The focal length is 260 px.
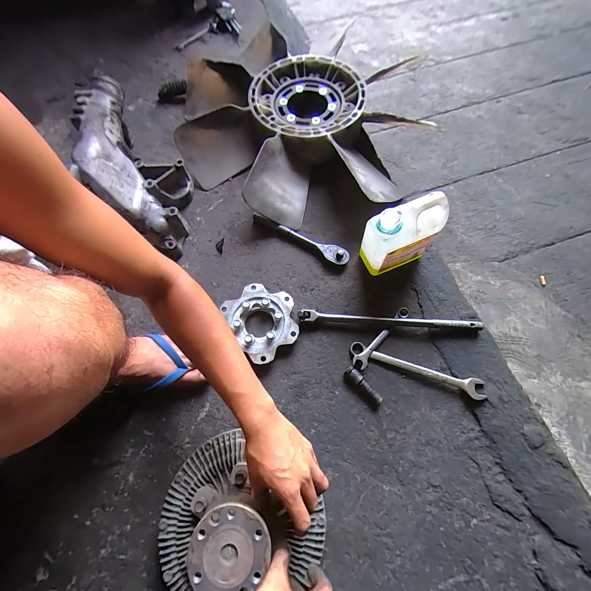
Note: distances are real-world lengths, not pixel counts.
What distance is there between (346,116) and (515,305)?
2.242ft

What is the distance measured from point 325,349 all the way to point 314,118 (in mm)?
564

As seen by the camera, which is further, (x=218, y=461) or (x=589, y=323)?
(x=589, y=323)

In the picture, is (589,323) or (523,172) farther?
(523,172)

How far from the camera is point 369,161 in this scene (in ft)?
2.144

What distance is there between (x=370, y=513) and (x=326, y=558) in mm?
94

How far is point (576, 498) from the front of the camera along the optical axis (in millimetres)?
416

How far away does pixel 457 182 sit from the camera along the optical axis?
1041mm

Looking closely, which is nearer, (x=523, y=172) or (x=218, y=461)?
(x=218, y=461)

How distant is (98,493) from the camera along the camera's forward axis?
43.7cm

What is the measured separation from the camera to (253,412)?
334mm

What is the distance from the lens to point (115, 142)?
1.754ft

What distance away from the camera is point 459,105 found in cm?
125.2

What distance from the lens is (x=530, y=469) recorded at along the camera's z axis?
0.435 metres

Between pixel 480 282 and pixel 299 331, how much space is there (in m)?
0.635

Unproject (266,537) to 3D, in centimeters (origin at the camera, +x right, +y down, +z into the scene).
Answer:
(-3.4, 29.2, 31.4)

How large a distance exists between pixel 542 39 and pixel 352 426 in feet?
7.431

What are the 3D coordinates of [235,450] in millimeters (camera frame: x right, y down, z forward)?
(-95, 246, 413)

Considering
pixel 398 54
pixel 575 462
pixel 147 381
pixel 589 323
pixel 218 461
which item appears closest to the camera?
pixel 218 461

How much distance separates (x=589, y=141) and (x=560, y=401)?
1146 millimetres

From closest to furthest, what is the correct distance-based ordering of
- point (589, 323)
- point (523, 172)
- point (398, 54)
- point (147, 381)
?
point (147, 381), point (589, 323), point (523, 172), point (398, 54)

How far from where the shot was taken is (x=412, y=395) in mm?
489

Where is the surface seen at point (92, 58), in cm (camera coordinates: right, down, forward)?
(-60.5, -70.7, 77.6)
